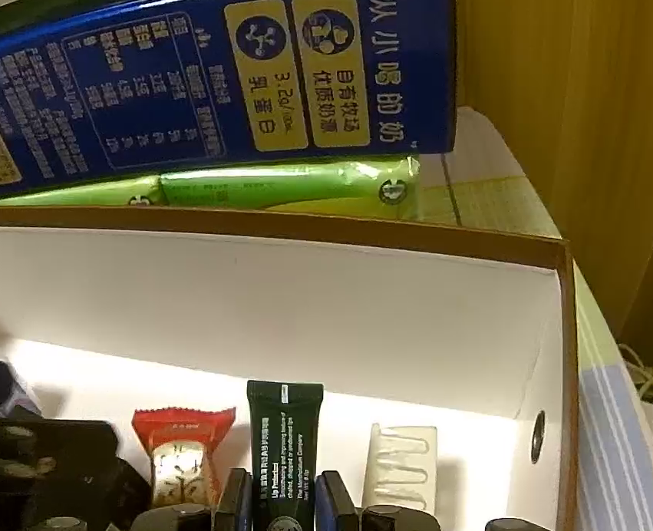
Camera distance of the spot at pixel (x=504, y=33)?
[A] 25.8 centimeters
[B] 45.4 centimeters
Answer: B
Camera distance of the spot at pixel (x=226, y=452)?
[A] 17.0 centimeters
[B] 26.9 centimeters
[C] 6.8 centimeters
[D] 10.7 centimeters
Answer: B
Camera distance of the spot at pixel (x=619, y=471)?
[A] 24.3 centimeters
[B] 103.0 centimeters
[C] 11.8 centimeters
[D] 50.0 centimeters
Answer: A
